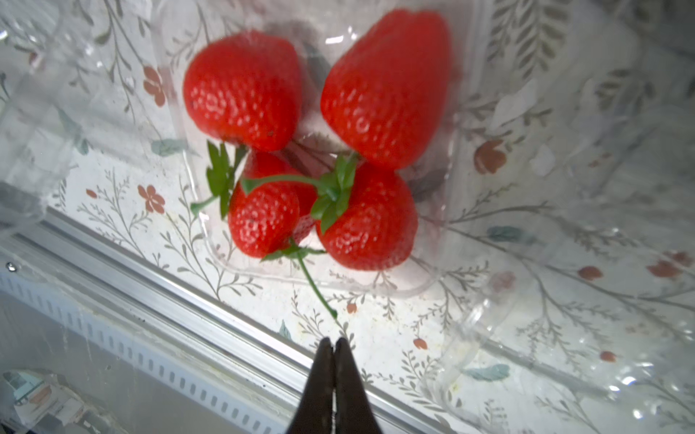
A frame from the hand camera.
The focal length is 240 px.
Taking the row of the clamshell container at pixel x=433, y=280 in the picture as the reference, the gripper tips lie below it.
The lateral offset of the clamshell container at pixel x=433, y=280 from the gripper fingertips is 4.8 cm right.
